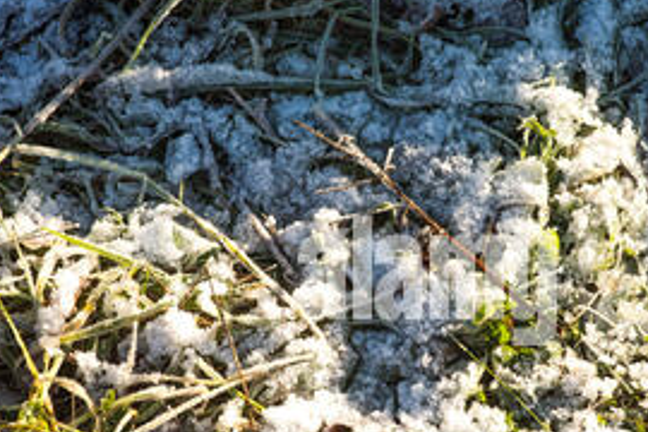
Q: How far does the twig at (404, 198) extend at its longest (centimeters)? A rough figure will do.
A: 15
Q: From the camera, how far is the twig at (404, 198) (centimeters)? A rough figure will do.
A: 56
